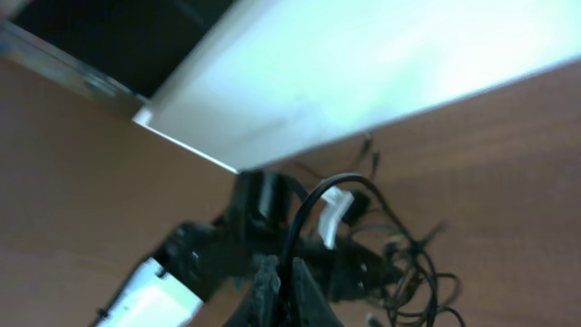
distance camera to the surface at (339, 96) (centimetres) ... 63.9
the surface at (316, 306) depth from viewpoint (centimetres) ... 6.2
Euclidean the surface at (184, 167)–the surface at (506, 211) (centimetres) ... 88.7
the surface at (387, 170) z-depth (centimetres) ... 61.3
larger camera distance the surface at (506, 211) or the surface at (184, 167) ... surface at (184, 167)
